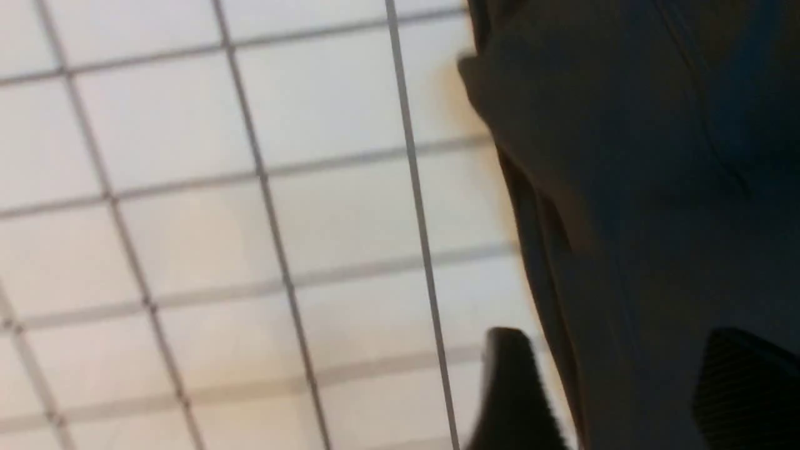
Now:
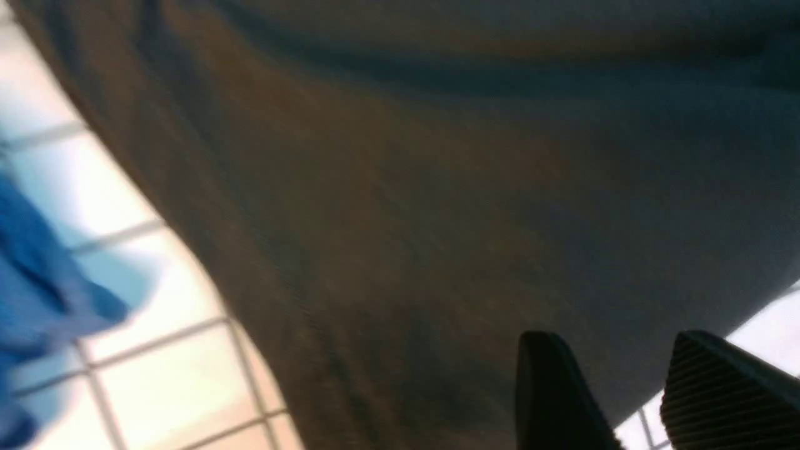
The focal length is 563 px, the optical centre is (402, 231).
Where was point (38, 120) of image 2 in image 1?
out of view
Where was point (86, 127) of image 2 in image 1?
out of view
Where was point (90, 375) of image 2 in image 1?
out of view
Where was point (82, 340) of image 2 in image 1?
out of view
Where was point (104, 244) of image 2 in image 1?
out of view
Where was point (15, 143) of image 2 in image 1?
out of view
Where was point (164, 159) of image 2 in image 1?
out of view
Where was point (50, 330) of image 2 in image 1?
out of view
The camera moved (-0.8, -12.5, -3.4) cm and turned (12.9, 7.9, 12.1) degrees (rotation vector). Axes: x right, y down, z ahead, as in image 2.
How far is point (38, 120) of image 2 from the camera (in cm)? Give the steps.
In image 1: out of view, so can't triangulate
Depth by eye ≈ 17.8 cm
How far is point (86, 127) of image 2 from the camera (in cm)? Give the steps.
In image 1: out of view, so can't triangulate
Depth by eye ≈ 18.1 cm
